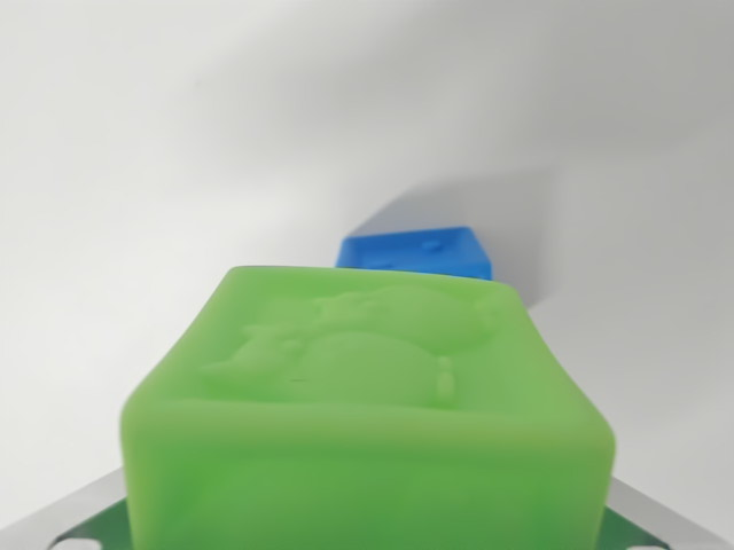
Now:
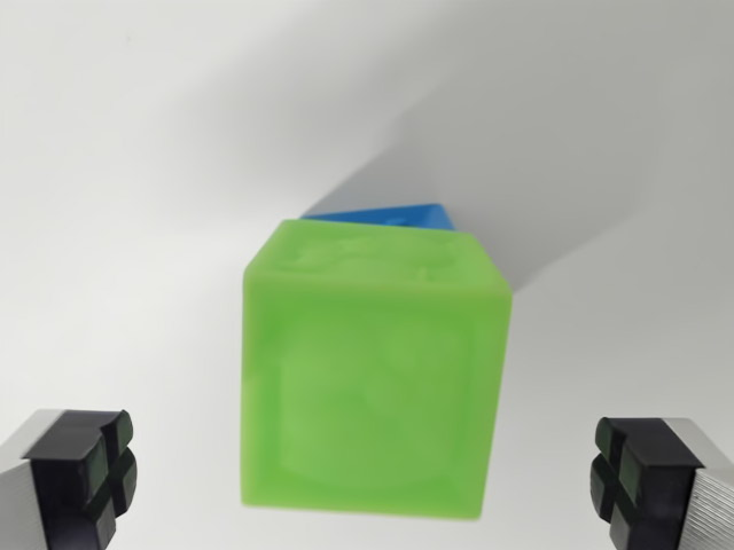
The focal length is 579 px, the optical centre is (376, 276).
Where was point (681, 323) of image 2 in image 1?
[681, 332]
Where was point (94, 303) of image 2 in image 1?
[160, 313]
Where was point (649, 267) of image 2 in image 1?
[653, 283]
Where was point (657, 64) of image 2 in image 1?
[661, 106]
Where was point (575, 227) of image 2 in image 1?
[587, 247]
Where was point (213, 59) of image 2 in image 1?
[272, 101]
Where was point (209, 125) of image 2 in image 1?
[266, 158]
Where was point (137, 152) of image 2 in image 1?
[202, 182]
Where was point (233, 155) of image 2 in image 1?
[287, 184]
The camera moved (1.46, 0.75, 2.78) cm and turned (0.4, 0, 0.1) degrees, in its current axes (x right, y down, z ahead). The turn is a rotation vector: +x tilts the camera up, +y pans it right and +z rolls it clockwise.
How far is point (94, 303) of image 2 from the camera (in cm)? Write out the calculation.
Match in image 1: (160, 313)
Lens distortion: small
With the camera's turn undone = (160, 313) rotated by (-0.4, 0, -0.1) degrees = (160, 317)
Shift in x = 160 - 94 = 66 px
Pixels from centre = 160 - 376 = -216 px
Depth = (focal length · move right - pixels from centre · move ahead) / shift = (579 · 1.46 - (-216) · 2.78) / 66 = (845.34 - (-600.48)) / 66 = 1445.82 / 66 = 21.9 cm
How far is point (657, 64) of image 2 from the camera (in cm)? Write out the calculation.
Match in image 1: (661, 106)
Lens distortion: small
With the camera's turn undone = (661, 106) rotated by (-0.4, 0, -0.1) degrees = (660, 110)
Shift in y = 110 - 64 = 46 px
Pixels from centre = 110 - 276 = -166 px
Depth = (focal length · move down - pixels from centre · move ahead) / shift = (579 · 0.75 - (-166) · 2.78) / 46 = (434.25 - (-461.48)) / 46 = 895.73 / 46 = 19.5 cm
